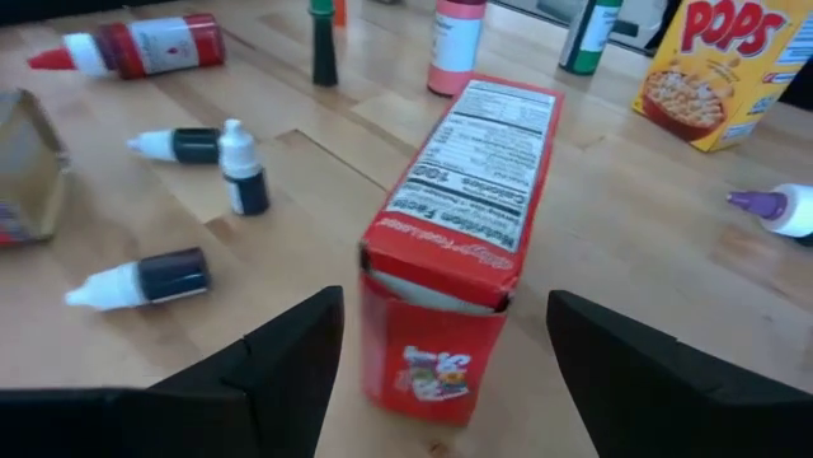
- From the wrist camera, does the orange box seen at (734, 51) show up left or right of the gripper?
- Right.
- In the approach direction, what's the distance between the fingertips and the orange box seen at (734, 51) (inches)?
- About 7.4 inches.
- Does the hand's line of travel pass the red box seen at (445, 241) at a distance of 0.3 inches or less? Return a boolean.
- False
- Give me the range from the camera to the red box seen at (445, 241). Use inches.
- About 4.1 inches.
